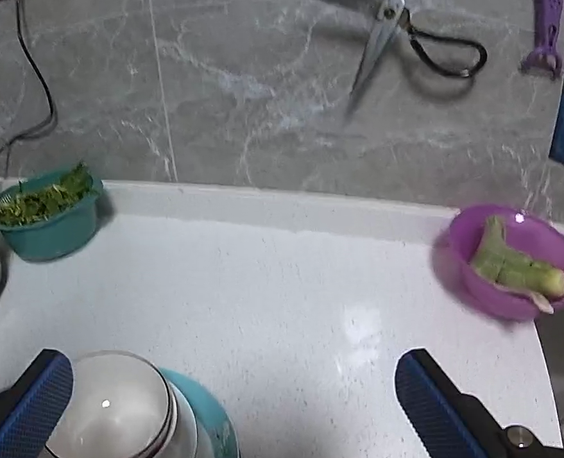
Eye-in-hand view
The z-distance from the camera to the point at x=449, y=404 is 3 inches.
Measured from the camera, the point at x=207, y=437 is 12 inches away.
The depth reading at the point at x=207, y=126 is 22 inches.
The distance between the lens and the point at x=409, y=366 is 4 inches.
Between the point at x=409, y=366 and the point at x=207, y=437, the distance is 11 inches.
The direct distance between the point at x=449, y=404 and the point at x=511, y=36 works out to 20 inches.
